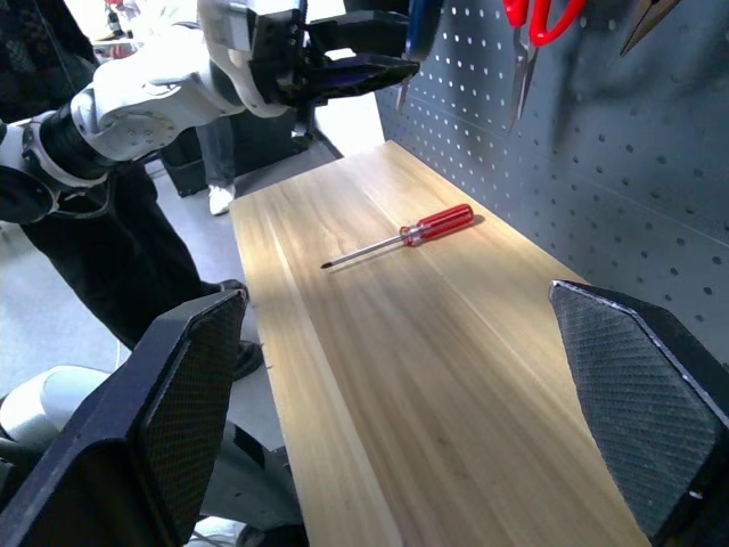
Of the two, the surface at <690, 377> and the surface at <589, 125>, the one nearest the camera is the surface at <690, 377>.
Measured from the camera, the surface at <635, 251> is 35 centimeters away.
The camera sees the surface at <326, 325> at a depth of 44 centimeters.
